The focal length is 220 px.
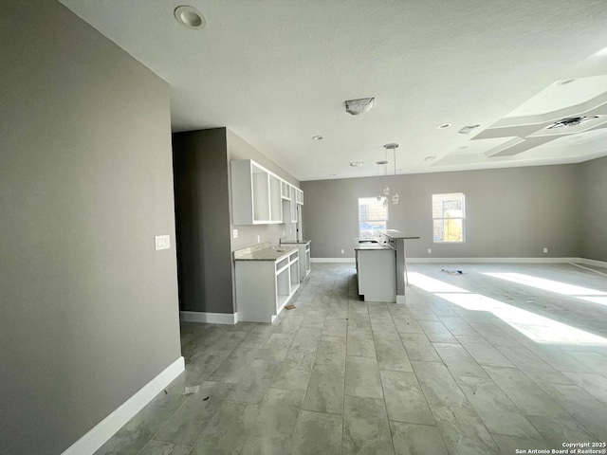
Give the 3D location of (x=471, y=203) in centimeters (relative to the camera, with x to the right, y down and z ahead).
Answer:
(496, -71, 654)

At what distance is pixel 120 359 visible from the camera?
1.52 m

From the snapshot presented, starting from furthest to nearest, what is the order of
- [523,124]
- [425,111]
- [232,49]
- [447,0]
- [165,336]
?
[523,124]
[425,111]
[165,336]
[232,49]
[447,0]

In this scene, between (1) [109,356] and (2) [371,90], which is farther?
(2) [371,90]

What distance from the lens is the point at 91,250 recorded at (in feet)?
4.50

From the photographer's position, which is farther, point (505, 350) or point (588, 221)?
point (588, 221)

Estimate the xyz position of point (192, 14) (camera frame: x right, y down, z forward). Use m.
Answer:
(-0.67, -1.29, 1.34)

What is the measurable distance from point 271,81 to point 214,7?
2.44 feet

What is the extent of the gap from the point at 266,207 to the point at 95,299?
2.27 metres

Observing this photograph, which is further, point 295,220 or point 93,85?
point 295,220

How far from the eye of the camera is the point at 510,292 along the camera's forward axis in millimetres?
3961

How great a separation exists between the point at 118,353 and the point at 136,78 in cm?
201

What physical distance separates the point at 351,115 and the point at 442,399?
288 centimetres

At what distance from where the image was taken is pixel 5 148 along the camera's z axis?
1.01 meters

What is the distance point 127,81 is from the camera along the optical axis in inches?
64.6

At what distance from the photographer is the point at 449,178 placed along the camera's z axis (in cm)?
668

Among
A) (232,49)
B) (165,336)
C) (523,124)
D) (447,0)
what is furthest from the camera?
(523,124)

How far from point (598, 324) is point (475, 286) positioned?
5.60 ft

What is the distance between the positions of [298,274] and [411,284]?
2.40 m

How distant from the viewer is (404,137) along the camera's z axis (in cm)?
360

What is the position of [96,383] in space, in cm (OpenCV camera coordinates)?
(-127, 95, 136)

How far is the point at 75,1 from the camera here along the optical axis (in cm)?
124

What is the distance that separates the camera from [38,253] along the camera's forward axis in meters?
1.12
